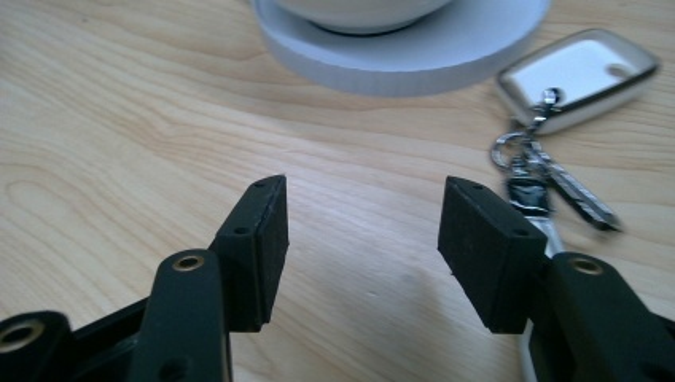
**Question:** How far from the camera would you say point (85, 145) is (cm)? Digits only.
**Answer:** 16.8

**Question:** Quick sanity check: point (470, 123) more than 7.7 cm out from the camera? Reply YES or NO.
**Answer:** YES

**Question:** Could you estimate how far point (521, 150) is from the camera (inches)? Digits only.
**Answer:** 5.7

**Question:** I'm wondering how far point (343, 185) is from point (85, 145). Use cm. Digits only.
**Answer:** 13.0

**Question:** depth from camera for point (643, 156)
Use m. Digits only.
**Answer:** 0.141

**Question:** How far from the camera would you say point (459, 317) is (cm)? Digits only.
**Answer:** 11.3

